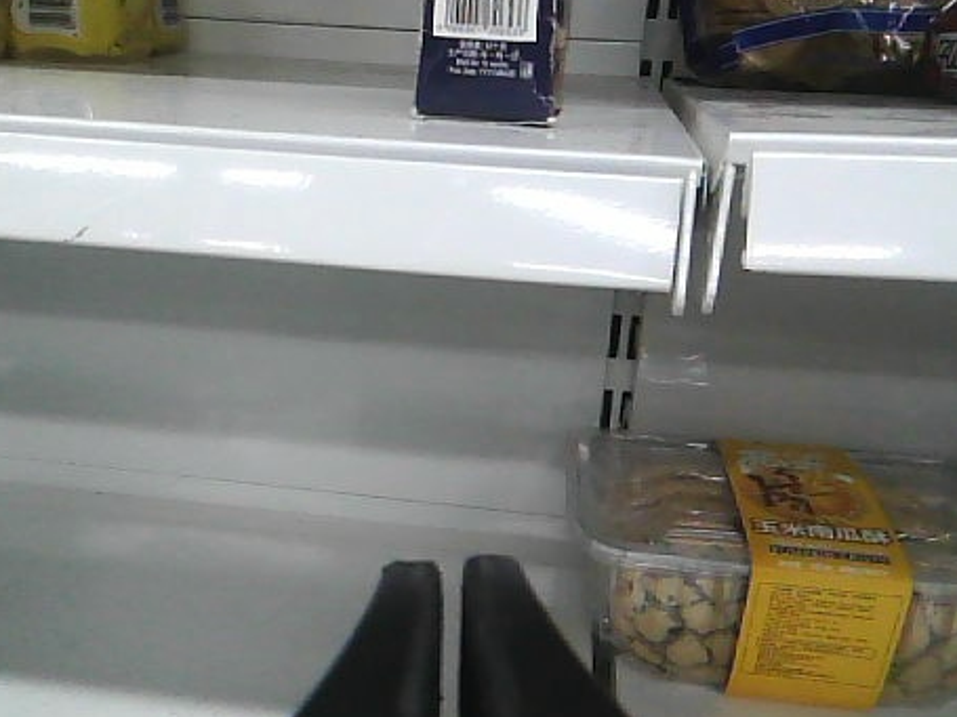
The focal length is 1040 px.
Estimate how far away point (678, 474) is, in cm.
58.4
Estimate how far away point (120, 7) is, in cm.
50.2
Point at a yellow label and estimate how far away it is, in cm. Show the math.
Position in the image: (831, 577)
Endpoints: (752, 575), (909, 570)
Apparent size = sqrt((909 - 752)**2 + (575 - 570)**2) = 157 px
True size ~ 7.2 cm
Depth = focal length * true size / apparent size = 1040 * 7.2 / 157 = 47.7 cm
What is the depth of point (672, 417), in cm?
64.8
